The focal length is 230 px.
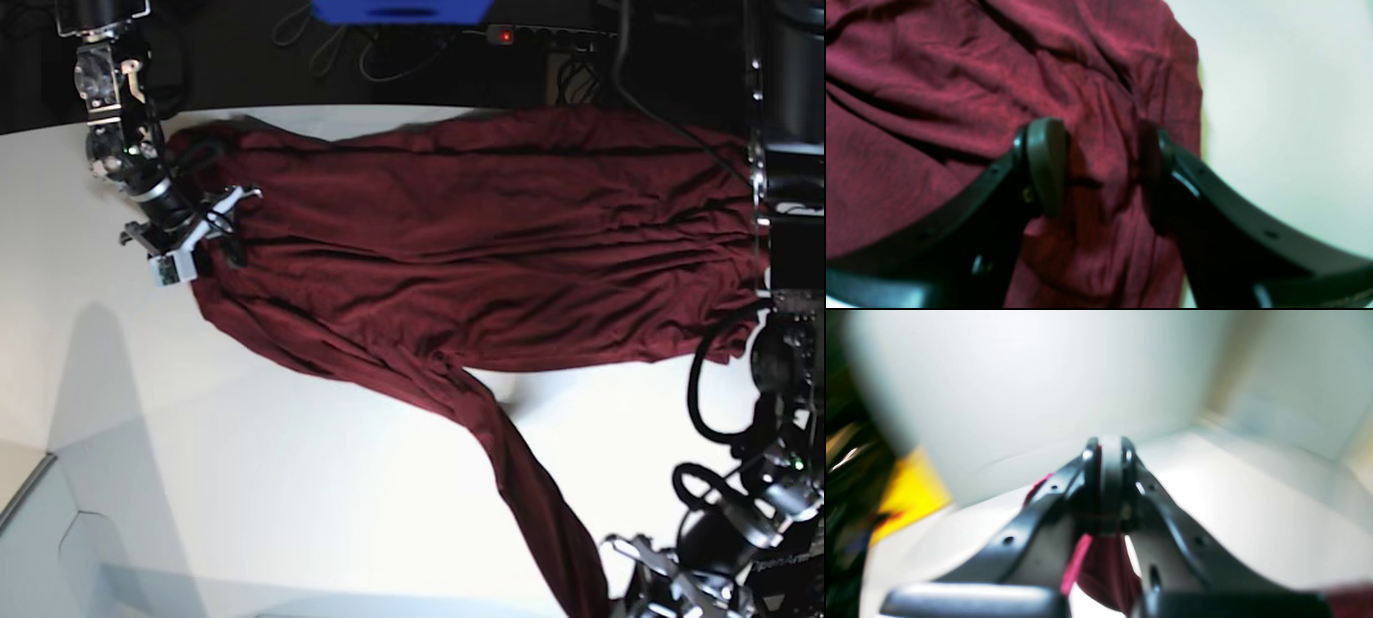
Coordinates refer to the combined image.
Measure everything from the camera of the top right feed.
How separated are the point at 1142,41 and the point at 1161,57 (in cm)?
1.5

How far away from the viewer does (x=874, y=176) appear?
4.63 inches

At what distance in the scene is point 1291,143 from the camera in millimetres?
135

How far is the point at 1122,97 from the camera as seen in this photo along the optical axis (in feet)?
0.408

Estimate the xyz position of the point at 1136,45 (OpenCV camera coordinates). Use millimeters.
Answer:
(19, -58, 125)

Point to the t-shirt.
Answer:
(1103, 171)

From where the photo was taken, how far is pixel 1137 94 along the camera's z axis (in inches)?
4.78

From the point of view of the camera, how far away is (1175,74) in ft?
0.401

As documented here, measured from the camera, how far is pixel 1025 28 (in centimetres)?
12.6

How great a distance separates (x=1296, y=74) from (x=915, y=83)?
0.721 feet

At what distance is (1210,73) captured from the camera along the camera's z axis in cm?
14.2

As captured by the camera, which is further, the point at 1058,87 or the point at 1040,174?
the point at 1058,87

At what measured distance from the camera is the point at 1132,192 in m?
0.118

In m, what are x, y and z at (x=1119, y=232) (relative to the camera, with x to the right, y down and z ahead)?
(0.009, 0.038, 0.114)

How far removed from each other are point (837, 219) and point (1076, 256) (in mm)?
120
